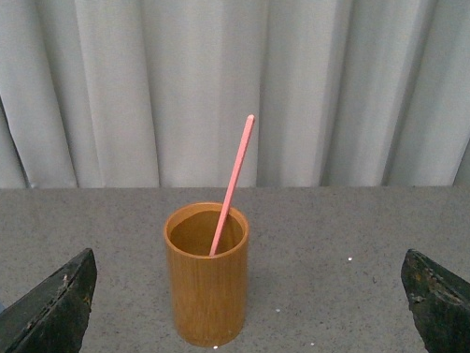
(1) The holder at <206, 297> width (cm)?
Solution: Approx. 7 cm.
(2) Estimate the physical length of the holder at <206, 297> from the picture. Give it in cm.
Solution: Approx. 15 cm.
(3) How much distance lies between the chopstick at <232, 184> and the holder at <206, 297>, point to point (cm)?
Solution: Approx. 11 cm.
